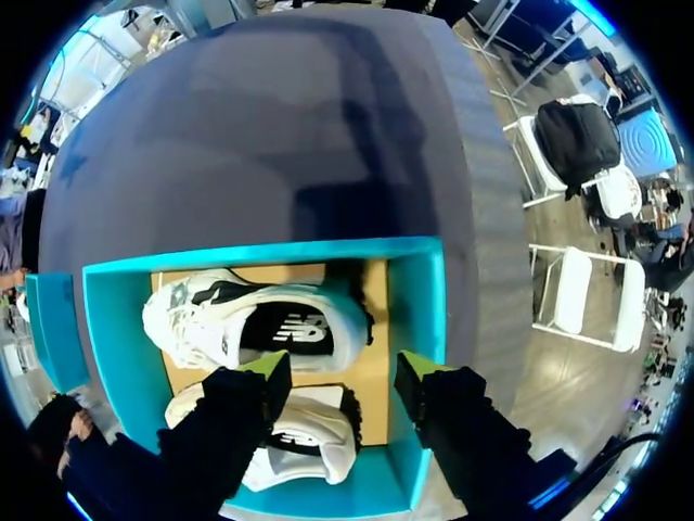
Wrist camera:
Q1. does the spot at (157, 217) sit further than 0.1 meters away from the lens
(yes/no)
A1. Yes.

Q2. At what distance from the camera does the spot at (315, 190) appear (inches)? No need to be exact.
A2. Approximately 11 inches.

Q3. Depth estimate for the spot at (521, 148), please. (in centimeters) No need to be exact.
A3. Approximately 108 centimeters.

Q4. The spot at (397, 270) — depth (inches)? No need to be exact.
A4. Approximately 9 inches.

